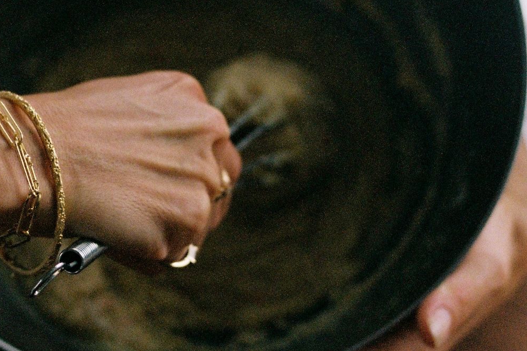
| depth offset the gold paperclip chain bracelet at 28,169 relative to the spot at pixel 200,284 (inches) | -5 |
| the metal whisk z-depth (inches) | 28 |
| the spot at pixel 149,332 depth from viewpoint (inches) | 27 |
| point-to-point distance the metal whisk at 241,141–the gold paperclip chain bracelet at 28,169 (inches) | 7 |
